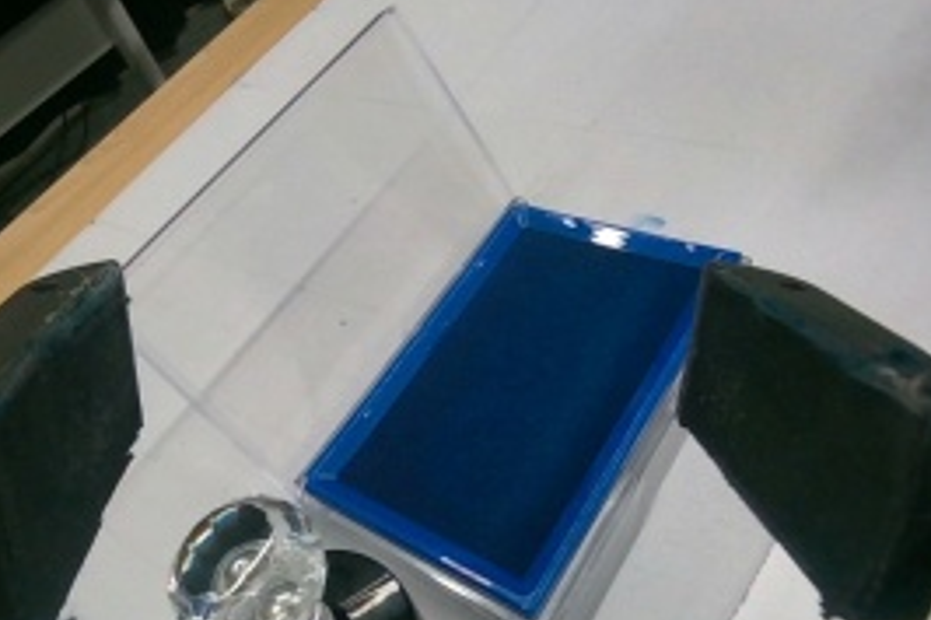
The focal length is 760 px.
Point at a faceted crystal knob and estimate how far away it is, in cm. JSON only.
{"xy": [243, 586], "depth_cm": 15.5}
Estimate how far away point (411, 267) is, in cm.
29.1
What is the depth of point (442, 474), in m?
0.22
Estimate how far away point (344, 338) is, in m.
0.29
